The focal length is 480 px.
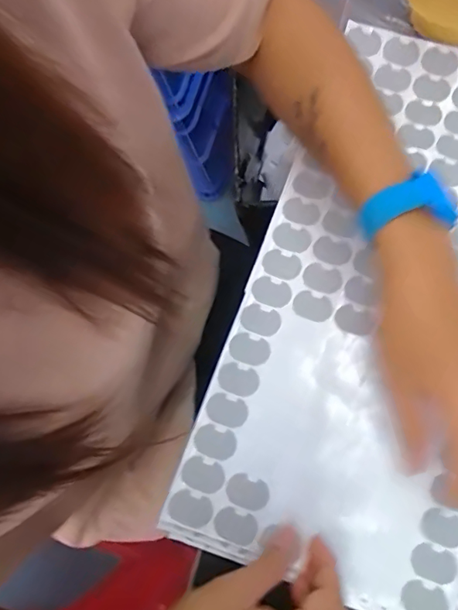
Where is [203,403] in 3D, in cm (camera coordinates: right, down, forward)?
(-1.3, 6.8, 34.6)

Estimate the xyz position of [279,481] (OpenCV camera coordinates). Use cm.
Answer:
(3.8, 11.9, 32.8)

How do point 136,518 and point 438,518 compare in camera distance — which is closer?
point 438,518

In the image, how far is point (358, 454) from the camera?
319mm

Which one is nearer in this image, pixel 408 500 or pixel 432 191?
pixel 432 191

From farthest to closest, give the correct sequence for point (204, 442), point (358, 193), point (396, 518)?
point (204, 442)
point (396, 518)
point (358, 193)

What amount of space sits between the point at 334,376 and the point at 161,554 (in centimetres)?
56.3

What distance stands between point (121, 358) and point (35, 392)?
0.050 meters

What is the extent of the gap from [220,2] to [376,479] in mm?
303

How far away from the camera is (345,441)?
323mm

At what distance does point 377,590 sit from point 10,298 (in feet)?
0.884

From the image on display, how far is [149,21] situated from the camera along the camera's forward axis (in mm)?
261

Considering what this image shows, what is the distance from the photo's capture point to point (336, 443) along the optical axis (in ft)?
1.063

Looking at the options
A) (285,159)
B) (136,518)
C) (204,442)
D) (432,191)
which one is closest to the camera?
(432,191)

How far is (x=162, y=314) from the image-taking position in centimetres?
30.8

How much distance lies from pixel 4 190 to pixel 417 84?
0.313m

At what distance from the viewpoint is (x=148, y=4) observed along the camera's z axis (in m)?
0.255

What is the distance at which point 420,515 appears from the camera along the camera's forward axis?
0.987ft

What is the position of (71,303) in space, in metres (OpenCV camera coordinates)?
(-0.076, -0.001, 0.272)

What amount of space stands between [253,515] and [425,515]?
11.3cm

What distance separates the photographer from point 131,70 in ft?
0.876

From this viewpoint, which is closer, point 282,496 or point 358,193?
point 358,193

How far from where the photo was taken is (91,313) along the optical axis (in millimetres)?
280
